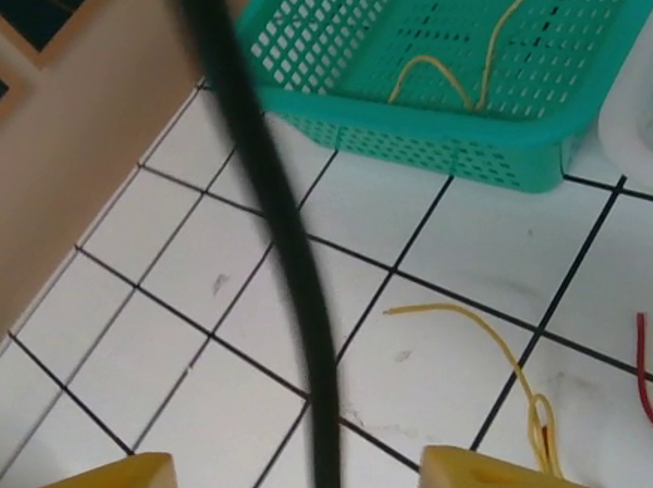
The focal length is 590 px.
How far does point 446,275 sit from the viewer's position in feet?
1.238

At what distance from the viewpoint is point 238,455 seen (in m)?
0.369

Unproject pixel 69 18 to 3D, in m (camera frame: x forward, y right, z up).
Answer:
(0.550, -0.245, 0.215)

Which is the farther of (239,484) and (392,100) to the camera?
(392,100)

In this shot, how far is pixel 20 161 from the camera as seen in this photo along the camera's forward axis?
551mm

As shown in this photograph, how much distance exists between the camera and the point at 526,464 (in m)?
0.304

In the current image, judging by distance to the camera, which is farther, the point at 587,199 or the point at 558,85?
the point at 558,85

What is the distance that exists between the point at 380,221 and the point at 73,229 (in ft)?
1.173

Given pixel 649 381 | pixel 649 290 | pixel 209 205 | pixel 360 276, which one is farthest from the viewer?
pixel 209 205

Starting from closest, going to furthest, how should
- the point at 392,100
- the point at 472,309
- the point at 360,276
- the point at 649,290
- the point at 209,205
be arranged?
the point at 649,290 < the point at 472,309 < the point at 360,276 < the point at 392,100 < the point at 209,205

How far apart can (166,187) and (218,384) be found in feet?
0.698

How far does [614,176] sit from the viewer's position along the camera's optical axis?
366 mm

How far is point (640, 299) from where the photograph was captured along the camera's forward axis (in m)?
0.325

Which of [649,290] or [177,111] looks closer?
[649,290]

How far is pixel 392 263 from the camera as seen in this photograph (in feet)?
1.306

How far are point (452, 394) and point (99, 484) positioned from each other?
0.286 meters

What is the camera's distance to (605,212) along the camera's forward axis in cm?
35.8

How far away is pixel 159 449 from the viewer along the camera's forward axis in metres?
0.395

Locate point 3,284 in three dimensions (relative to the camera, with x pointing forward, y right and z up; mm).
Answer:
(571, -326, -40)

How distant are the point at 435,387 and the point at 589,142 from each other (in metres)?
0.183

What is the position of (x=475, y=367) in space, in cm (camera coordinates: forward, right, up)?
(34.0, 8.4, -7.1)

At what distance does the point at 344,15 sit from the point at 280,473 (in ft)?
1.161

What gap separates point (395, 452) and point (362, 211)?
172 millimetres
